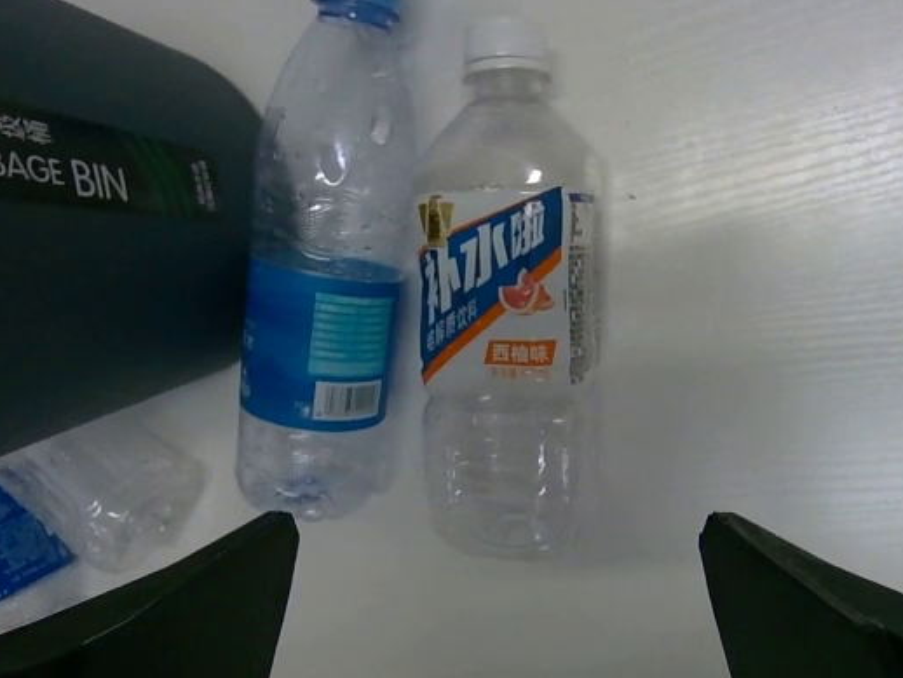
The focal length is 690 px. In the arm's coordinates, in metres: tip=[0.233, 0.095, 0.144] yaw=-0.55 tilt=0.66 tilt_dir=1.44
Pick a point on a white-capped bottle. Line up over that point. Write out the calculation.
White-capped bottle: pixel (509, 178)
Where the gripper would land: (612, 380)
Error right in the picture ≈ -0.027 m
Error up in the picture ≈ 0.078 m
Picture right, in the arm's axes = (cos(yaw), sin(yaw)) = (cos(-0.55), sin(-0.55)) = (0.853, -0.523)
Picture up, in the arm's axes = (-sin(yaw), cos(yaw)) = (0.523, 0.853)
Move = error right × picture right + error up × picture up = -0.027 × (0.853, -0.523) + 0.078 × (0.523, 0.853) = (0.018, 0.081) m
Goal = tip + move = (0.233, 0.095) + (0.018, 0.081) = (0.251, 0.176) m
Distance to move = √(0.018² + 0.081²) = 0.083 m
Lined up to begin with (within 0.02 m)? 0.083 ≥ 0.02, so no
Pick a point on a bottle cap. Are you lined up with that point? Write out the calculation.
Bottle cap: pixel (499, 42)
Where the gripper would land: (612, 380)
Error right in the picture ≈ -0.035 m
Error up in the picture ≈ 0.124 m
Picture right, in the arm's axes = (cos(yaw), sin(yaw)) = (cos(-0.55), sin(-0.55)) = (0.853, -0.523)
Picture up, in the arm's axes = (-sin(yaw), cos(yaw)) = (0.523, 0.853)
Move = error right × picture right + error up × picture up = -0.035 × (0.853, -0.523) + 0.124 × (0.523, 0.853) = (0.035, 0.124) m
Goal = tip + move = (0.233, 0.095) + (0.035, 0.124) = (0.268, 0.219) m
Distance to move = √(0.035² + 0.124²) = 0.129 m
Lined up (within 0.02 m)? 0.129 ≥ 0.02, so no
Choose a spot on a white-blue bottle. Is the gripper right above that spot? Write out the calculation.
White-blue bottle: pixel (335, 159)
Where the gripper would land: (612, 380)
Error right in the picture ≈ -0.099 m
Error up in the picture ≈ 0.088 m
Picture right, in the arm's axes = (cos(yaw), sin(yaw)) = (cos(-0.55), sin(-0.55)) = (0.853, -0.523)
Picture up, in the arm's axes = (-sin(yaw), cos(yaw)) = (0.523, 0.853)
Move = error right × picture right + error up × picture up = -0.099 × (0.853, -0.523) + 0.088 × (0.523, 0.853) = (-0.038, 0.127) m
Goal = tip + move = (0.233, 0.095) + (-0.038, 0.127) = (0.195, 0.222) m
Distance to move = √((-0.038)² + 0.127²) = 0.133 m
Lined up (within 0.02 m)? 0.133 ≥ 0.02, so no
